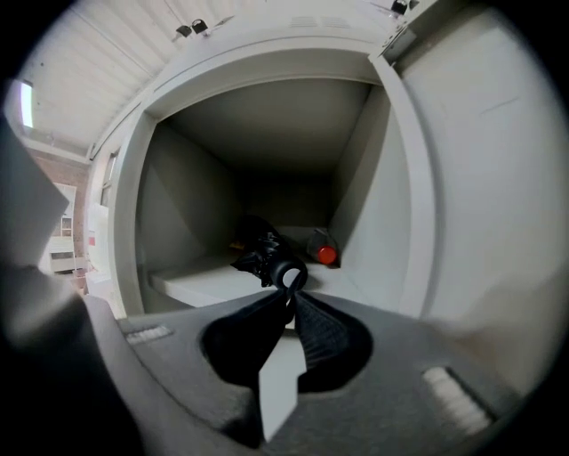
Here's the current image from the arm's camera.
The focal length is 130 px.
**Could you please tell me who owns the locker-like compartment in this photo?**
I'm sorry, but the photo doesn't show who owns the compartment.

**what is distance between the black folded umbrella at (261, 252) and the small red-capped bottle at (325, 254)**
Somewhere around 11.4cm.

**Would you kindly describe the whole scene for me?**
A gripper is reaching towards an open, pale compartment with its door swung out to the right. Inside are a dark, bundled item and a small object with a red end. A bright room with a light-coloured ceiling can be seen around it.

**What's the depth to the black folded umbrella at (261, 252)?**
18.5cm from the camera.

**What's the depth of point (349, 277) in this frame?**
About 19.4cm from the camera.

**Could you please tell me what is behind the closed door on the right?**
The door on the right is actually open, so the inside of the compartment is visible.

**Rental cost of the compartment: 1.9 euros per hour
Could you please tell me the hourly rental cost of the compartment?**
The rental cost given is 1.9 euros per hour.

